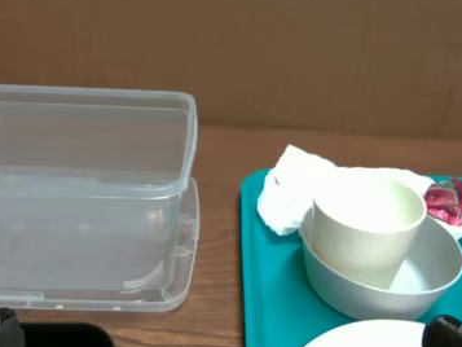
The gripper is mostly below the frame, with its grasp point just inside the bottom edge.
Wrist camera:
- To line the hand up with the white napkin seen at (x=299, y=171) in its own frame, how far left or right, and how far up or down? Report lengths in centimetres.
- It's 7.8 cm to the right and 11.4 cm down in the gripper's frame.
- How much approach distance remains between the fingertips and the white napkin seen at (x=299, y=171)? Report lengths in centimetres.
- 33.7 cm forward.
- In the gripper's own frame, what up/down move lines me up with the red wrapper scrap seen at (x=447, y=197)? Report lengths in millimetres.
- It's 118 mm down in the gripper's frame.
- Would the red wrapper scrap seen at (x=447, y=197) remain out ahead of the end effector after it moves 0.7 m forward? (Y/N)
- N
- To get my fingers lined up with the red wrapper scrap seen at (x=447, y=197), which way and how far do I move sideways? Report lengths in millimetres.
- Maybe 214 mm to the right.
